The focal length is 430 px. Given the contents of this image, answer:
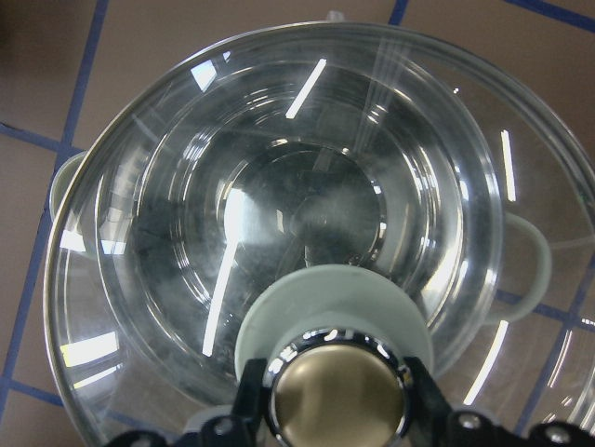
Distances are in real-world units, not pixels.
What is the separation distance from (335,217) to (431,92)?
0.346ft

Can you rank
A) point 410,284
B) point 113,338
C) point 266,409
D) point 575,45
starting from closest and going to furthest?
point 266,409, point 113,338, point 410,284, point 575,45

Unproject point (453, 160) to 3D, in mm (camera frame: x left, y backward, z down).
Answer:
(-83, -237, -33)

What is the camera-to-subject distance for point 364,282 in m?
0.154

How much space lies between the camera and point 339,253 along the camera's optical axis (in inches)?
11.19

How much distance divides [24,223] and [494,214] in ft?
1.281

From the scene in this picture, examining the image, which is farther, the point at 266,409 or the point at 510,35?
the point at 510,35

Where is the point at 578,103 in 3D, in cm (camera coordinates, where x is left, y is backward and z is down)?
(-23.0, -35.7, -9.8)

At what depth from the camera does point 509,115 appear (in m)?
0.190

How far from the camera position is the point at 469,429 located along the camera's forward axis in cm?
10.6

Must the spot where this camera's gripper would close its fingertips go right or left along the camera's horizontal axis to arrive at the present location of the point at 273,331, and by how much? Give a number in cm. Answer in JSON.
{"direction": "left", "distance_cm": 2.1}

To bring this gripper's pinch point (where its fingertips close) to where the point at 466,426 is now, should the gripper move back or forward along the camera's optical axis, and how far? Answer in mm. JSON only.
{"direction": "back", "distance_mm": 52}

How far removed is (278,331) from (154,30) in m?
0.313

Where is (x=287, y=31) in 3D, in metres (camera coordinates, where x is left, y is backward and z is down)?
(0.006, -0.175, -0.077)

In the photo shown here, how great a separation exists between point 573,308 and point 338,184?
0.854 feet

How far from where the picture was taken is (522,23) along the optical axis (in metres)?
0.351

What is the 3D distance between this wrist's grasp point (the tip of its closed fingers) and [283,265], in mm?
127

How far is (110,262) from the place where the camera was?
0.681 feet

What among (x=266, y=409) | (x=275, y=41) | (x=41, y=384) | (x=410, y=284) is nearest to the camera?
(x=266, y=409)

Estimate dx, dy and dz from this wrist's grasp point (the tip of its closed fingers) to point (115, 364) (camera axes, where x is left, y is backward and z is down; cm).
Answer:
(10.2, -5.0, 1.0)

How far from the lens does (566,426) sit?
102 mm

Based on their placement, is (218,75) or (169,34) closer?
(218,75)

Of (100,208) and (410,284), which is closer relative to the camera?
(100,208)

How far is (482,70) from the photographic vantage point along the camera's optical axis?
0.592 feet

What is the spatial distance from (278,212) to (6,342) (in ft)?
1.048

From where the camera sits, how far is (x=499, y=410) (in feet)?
1.289

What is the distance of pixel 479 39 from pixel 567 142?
0.692 feet
